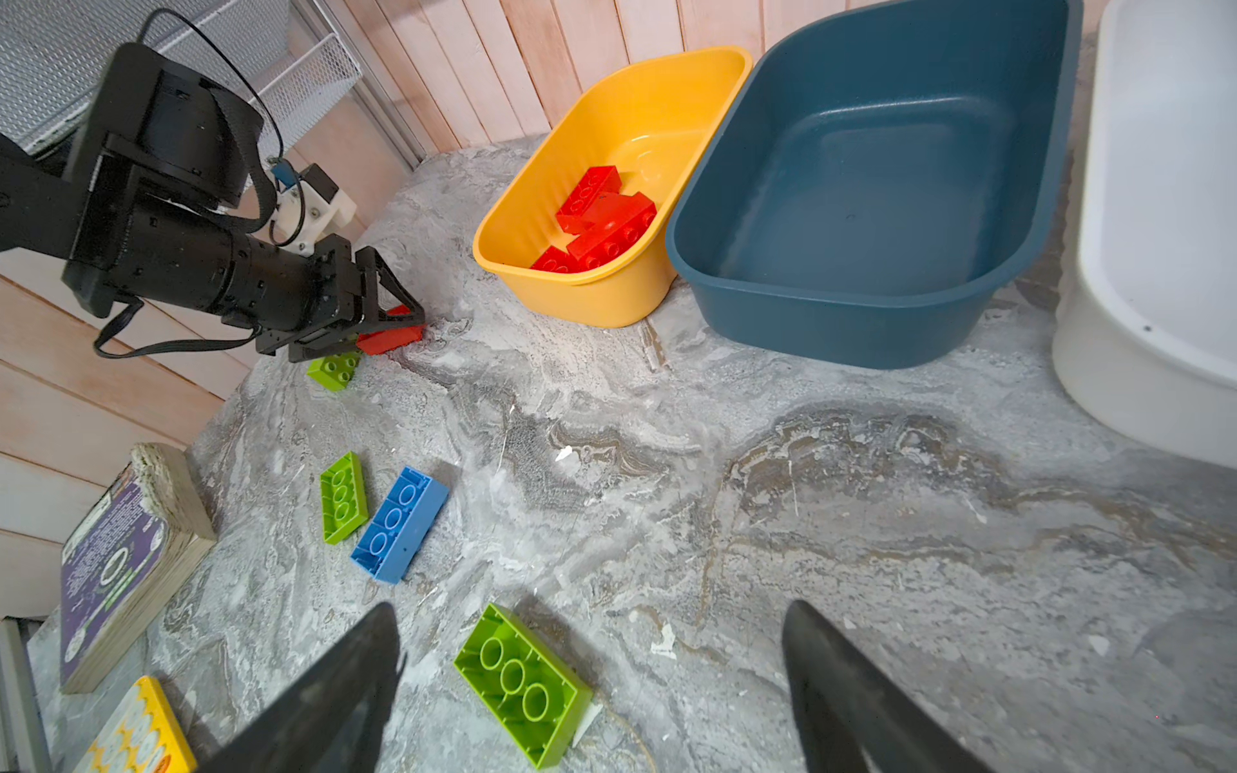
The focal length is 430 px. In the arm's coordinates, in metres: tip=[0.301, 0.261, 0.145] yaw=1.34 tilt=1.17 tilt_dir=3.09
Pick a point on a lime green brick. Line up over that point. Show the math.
Lime green brick: pixel (332, 372)
Spot straight below the gripper: (717, 689)
Gap right in the image ≈ -0.331 m
Gap up in the image ≈ 0.255 m
Image right, in the arm's axes = (cos(yaw), sin(yaw)) = (cos(1.34), sin(1.34)) = (0.229, 0.973)
Image up, in the arm's axes = (-sin(yaw), cos(yaw)) = (-0.973, 0.229)
Move = gap right × image right + gap up × image up = -0.331 × (0.229, 0.973) + 0.255 × (-0.973, 0.229) = (-0.324, -0.264) m
Target = tip + move = (0.301, 0.261) + (-0.324, -0.264) = (-0.023, -0.003) m
Distance to move = √((-0.324)² + (-0.264)²) = 0.418 m
Already lined up (within 0.02 m)? 0.418 ≥ 0.02, so no
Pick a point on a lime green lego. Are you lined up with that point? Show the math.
Lime green lego: pixel (535, 694)
Spot straight below the gripper: (717, 689)
Gap right in the image ≈ -0.082 m
Gap up in the image ≈ 0.000 m
Image right, in the arm's axes = (cos(yaw), sin(yaw)) = (cos(1.34), sin(1.34)) = (0.229, 0.973)
Image up, in the arm's axes = (-sin(yaw), cos(yaw)) = (-0.973, 0.229)
Move = gap right × image right + gap up × image up = -0.082 × (0.229, 0.973) + 0.000 × (-0.973, 0.229) = (-0.019, -0.080) m
Target = tip + move = (0.301, 0.261) + (-0.019, -0.080) = (0.282, 0.181) m
Distance to move = √((-0.019)² + (-0.080)²) = 0.082 m
Lined up (within 0.02 m)? 0.082 ≥ 0.02, so no
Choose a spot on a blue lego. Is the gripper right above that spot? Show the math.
Blue lego: pixel (393, 538)
Spot straight below the gripper: (717, 689)
Gap right in the image ≈ -0.200 m
Gap up in the image ≈ 0.086 m
Image right, in the arm's axes = (cos(yaw), sin(yaw)) = (cos(1.34), sin(1.34)) = (0.229, 0.973)
Image up, in the arm's axes = (-sin(yaw), cos(yaw)) = (-0.973, 0.229)
Move = gap right × image right + gap up × image up = -0.200 × (0.229, 0.973) + 0.086 × (-0.973, 0.229) = (-0.129, -0.175) m
Target = tip + move = (0.301, 0.261) + (-0.129, -0.175) = (0.172, 0.086) m
Distance to move = √((-0.129)² + (-0.175)²) = 0.217 m
Lined up (within 0.02 m)? 0.217 ≥ 0.02, so no
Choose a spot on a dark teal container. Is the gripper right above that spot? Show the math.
Dark teal container: pixel (870, 200)
Spot straight below the gripper: (717, 689)
Gap right in the image ≈ 0.151 m
Gap up in the image ≈ 0.255 m
Image right, in the arm's axes = (cos(yaw), sin(yaw)) = (cos(1.34), sin(1.34)) = (0.229, 0.973)
Image up, in the arm's axes = (-sin(yaw), cos(yaw)) = (-0.973, 0.229)
Move = gap right × image right + gap up × image up = 0.151 × (0.229, 0.973) + 0.255 × (-0.973, 0.229) = (-0.214, 0.205) m
Target = tip + move = (0.301, 0.261) + (-0.214, 0.205) = (0.087, 0.466) m
Distance to move = √((-0.214)² + 0.205²) = 0.296 m
Lined up (within 0.02 m)? 0.296 ≥ 0.02, so no
